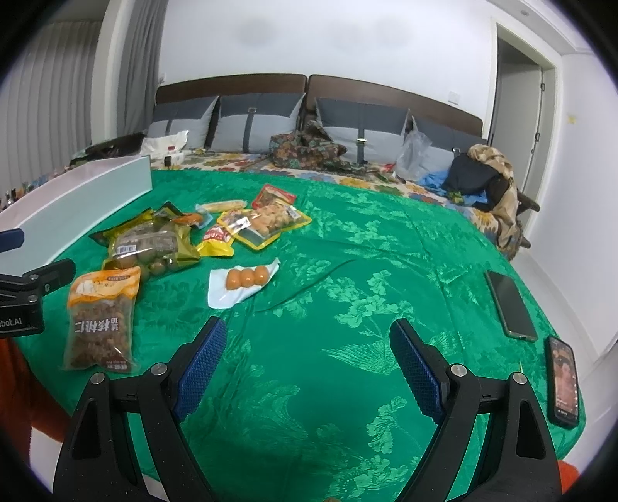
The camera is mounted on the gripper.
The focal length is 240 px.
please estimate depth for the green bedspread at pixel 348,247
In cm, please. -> about 36.9 cm
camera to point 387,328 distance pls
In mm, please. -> about 236 mm
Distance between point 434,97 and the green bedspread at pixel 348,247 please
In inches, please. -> about 62.7 in
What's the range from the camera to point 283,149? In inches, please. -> about 42.9 in
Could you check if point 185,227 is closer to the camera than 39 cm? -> yes
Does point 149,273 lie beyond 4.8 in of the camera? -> yes
